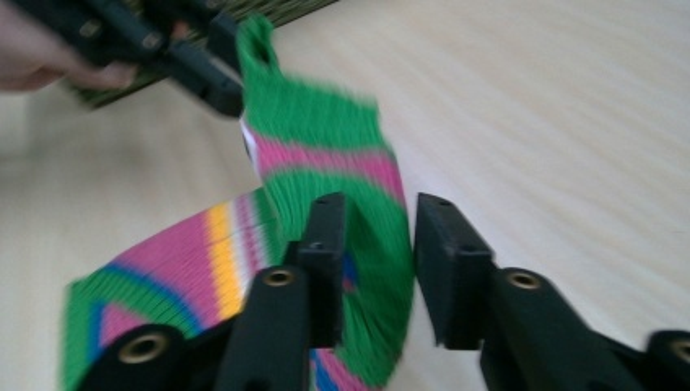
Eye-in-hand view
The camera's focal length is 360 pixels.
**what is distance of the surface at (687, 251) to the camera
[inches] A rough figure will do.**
7 in.

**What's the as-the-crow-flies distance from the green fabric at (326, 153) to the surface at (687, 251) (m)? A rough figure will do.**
0.20 m.

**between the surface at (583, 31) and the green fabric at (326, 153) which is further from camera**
The surface at (583, 31).

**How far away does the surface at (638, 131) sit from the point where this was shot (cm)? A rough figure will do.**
23 cm.

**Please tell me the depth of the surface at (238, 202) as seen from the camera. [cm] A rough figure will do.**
24 cm.

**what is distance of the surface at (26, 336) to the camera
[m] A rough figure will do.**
0.21 m.

